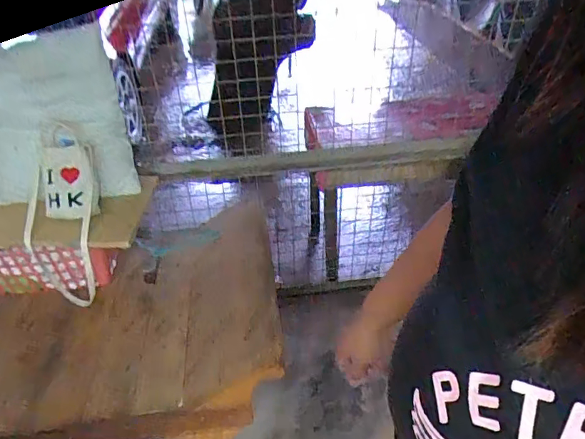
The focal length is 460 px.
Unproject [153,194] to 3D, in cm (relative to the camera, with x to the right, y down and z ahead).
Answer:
(-42.5, -7.5, 139.4)

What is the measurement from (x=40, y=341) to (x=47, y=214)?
14.60 inches

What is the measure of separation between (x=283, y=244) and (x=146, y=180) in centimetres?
57.6

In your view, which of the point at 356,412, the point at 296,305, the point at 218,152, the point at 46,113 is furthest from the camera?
the point at 218,152

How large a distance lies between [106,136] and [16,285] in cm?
48.5

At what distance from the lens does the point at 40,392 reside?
3.912ft

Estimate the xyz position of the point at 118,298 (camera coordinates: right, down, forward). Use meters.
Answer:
(-0.494, 0.223, 1.297)

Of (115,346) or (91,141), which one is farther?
(115,346)

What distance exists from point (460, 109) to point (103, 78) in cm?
126.0

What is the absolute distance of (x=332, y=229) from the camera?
1.721 m

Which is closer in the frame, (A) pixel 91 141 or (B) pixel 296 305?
(A) pixel 91 141

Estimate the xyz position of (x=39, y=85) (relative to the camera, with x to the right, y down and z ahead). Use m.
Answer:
(-0.592, -0.313, 1.072)

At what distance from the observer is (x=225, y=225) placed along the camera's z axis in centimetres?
149.5

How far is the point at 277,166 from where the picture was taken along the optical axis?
1.472 m

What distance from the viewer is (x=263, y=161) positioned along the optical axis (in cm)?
146.6

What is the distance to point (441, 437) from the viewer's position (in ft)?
0.735

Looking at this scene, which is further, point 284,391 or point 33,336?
point 284,391

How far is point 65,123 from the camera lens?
1.077m

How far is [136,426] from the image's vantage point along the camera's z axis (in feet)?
3.367

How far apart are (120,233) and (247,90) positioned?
0.536 m

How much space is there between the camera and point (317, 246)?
5.779ft

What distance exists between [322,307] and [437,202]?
627 mm

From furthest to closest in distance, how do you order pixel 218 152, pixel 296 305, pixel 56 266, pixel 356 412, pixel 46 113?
pixel 218 152 > pixel 296 305 > pixel 356 412 > pixel 56 266 > pixel 46 113
